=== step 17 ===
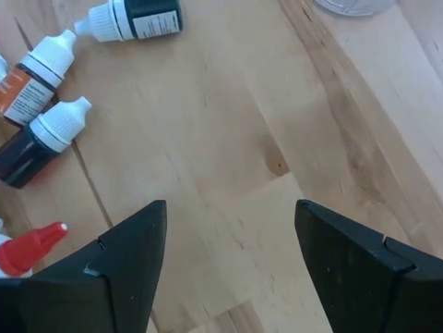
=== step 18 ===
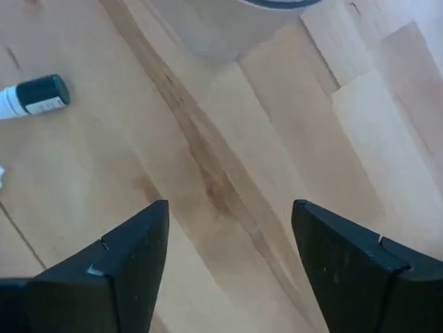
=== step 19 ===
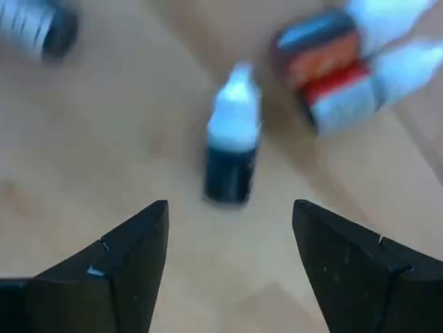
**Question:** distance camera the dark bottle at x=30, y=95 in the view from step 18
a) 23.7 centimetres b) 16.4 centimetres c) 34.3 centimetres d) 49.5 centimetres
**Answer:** b) 16.4 centimetres

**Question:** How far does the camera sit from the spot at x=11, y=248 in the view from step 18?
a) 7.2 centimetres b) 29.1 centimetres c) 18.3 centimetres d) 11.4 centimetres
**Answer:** c) 18.3 centimetres

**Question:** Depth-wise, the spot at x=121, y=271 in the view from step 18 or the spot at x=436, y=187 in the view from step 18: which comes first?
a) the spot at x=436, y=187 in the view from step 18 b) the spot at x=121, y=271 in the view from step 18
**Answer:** b) the spot at x=121, y=271 in the view from step 18

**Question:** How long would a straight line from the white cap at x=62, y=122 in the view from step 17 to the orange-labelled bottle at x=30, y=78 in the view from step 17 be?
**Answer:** 2.3 centimetres

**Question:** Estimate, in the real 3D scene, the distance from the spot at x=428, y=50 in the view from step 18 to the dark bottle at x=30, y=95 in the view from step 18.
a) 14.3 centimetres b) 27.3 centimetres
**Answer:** b) 27.3 centimetres

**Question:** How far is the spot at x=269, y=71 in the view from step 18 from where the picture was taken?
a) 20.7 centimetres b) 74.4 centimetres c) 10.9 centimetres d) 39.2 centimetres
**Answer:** a) 20.7 centimetres

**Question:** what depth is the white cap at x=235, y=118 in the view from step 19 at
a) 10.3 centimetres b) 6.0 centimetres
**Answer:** a) 10.3 centimetres

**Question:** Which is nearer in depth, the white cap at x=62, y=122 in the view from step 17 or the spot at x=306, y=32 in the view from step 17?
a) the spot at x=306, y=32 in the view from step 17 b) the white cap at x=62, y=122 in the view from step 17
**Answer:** b) the white cap at x=62, y=122 in the view from step 17

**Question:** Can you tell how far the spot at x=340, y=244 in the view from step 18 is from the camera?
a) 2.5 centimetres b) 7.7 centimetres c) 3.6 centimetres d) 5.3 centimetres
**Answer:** b) 7.7 centimetres

